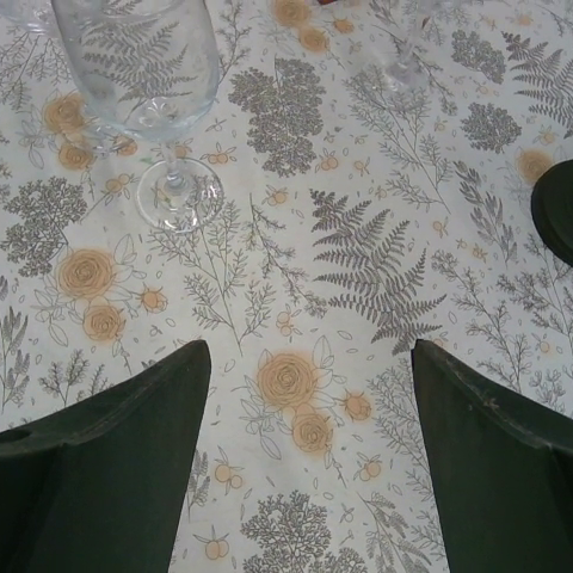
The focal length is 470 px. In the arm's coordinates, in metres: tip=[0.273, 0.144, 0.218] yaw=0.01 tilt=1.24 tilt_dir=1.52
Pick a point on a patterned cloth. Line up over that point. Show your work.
Patterned cloth: at (374, 229)
Going straight down, the gripper lands at: (267, 418)
Error right in the picture ~ 0.086 m
Error up in the picture ~ 0.157 m
Picture right, in the arm's axes = (cos(yaw), sin(yaw)) = (cos(0.01), sin(0.01)) = (1.000, 0.010)
Picture up, in the arm's axes = (-sin(yaw), cos(yaw)) = (-0.010, 1.000)
Move = error right * picture right + error up * picture up = 0.086 * (1.000, 0.010) + 0.157 * (-0.010, 1.000) = (0.084, 0.158) m
New position = tip + move = (0.273, 0.144) + (0.084, 0.158) = (0.357, 0.302) m
Length of the move = sqrt(0.084**2 + 0.158**2) = 0.179 m
Already lined up (within 0.02 m)? 0.179 >= 0.02, so no
